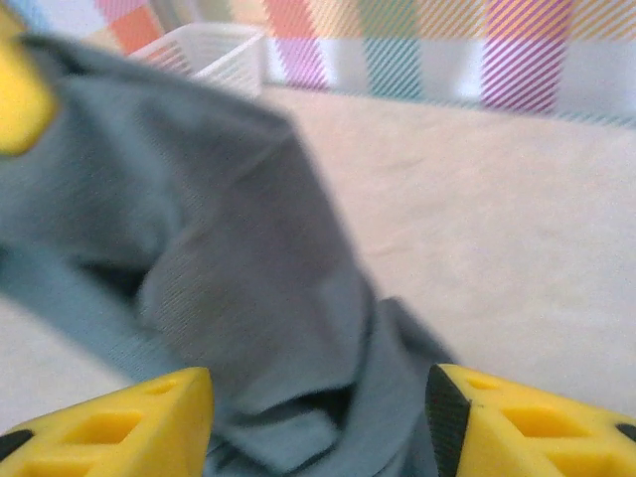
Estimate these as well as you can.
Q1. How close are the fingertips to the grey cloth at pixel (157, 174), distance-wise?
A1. 6.3 centimetres

